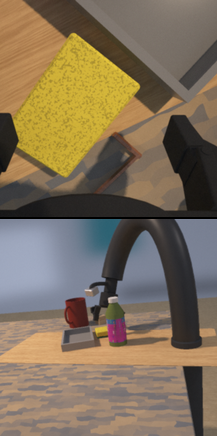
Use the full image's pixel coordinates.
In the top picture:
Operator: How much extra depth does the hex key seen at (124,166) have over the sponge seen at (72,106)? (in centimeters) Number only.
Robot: 3.7
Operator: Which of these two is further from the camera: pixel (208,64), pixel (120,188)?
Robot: pixel (120,188)
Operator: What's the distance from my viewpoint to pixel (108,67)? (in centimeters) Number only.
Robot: 12.8
